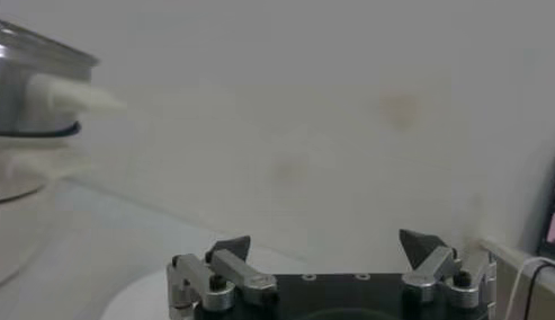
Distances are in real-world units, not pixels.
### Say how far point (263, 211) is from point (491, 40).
Best guess: 530 mm.

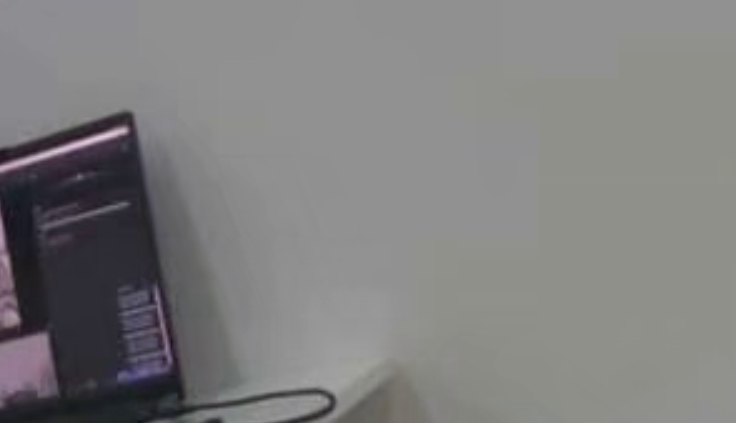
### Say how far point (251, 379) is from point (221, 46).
Best guess: 294 mm.

